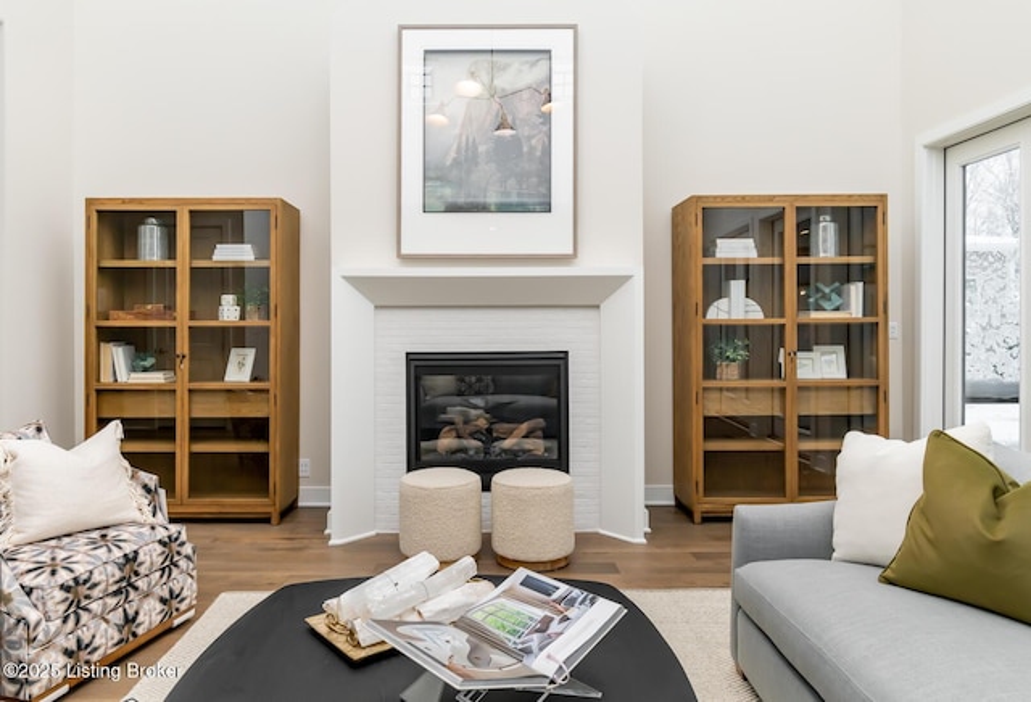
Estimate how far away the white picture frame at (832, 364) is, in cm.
377.3
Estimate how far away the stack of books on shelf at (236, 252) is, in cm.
373.2
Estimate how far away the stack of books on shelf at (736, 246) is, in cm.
373.4
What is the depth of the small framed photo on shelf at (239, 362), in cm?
374.6
